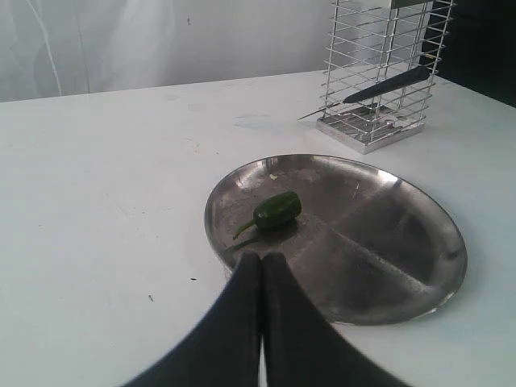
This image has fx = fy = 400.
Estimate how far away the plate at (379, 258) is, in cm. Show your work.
Actual size: about 25.4 cm
Opposite edges: (225, 175), (453, 296)
Size in pixels = sqrt((453 - 225)^2 + (296 - 175)^2) = 258 px
Distance = focal length * actual size / size in pixels = 400 * 25.4 / 258 = 39.4 cm
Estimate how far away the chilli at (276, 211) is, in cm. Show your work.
Actual size: about 7.3 cm
Opposite edges: (236, 232), (300, 200)
Size in pixels = sqrt((300 - 236)^2 + (232 - 200)^2) = 72 px
Distance = focal length * actual size / size in pixels = 400 * 7.3 / 72 = 40.6 cm
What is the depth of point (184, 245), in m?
0.370
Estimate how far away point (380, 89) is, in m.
0.552
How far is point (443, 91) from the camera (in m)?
0.848
